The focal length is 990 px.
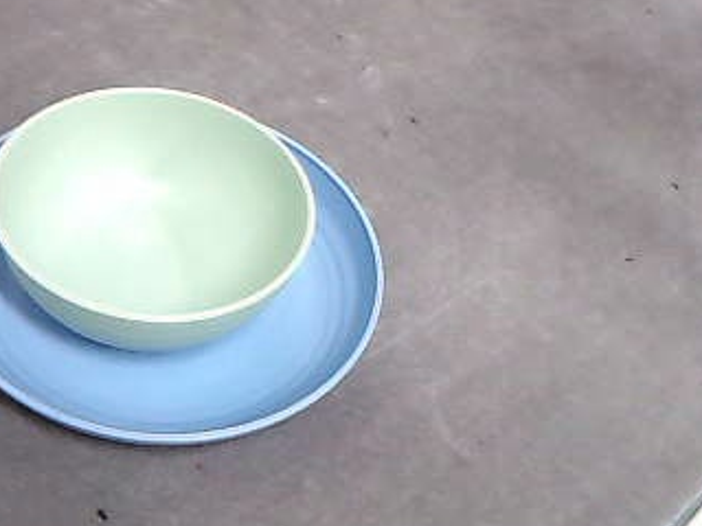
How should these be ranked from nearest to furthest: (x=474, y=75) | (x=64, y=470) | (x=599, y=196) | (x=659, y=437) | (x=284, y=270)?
(x=64, y=470) → (x=284, y=270) → (x=659, y=437) → (x=599, y=196) → (x=474, y=75)

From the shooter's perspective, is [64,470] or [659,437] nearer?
[64,470]

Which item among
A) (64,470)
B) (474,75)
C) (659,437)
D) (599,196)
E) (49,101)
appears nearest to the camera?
(64,470)

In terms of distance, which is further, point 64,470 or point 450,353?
point 450,353

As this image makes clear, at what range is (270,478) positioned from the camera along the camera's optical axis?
417 millimetres

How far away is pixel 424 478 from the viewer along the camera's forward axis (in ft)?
1.422

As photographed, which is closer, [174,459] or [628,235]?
[174,459]

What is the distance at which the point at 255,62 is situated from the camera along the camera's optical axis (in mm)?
593

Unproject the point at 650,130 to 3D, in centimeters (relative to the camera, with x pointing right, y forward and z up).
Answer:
(19.2, 63.7, 8.5)

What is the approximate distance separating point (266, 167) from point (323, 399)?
0.398 feet

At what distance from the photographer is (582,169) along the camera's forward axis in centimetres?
59.6

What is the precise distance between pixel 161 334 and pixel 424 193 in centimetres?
19.4

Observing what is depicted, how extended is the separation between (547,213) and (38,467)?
307 mm

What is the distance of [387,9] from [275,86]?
0.395 feet

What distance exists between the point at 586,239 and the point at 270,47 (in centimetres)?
22.2

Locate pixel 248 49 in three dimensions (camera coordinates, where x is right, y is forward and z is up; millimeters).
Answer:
(-61, 600, 129)

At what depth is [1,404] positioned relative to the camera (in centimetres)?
41.3

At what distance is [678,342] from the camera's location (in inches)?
20.53

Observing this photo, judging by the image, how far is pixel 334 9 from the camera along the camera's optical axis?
645 mm

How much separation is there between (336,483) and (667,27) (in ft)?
1.524

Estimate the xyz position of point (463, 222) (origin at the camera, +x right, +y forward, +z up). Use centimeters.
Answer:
(6.2, 54.3, 2.2)

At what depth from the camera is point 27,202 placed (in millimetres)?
455

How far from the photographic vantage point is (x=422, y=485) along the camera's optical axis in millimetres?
432
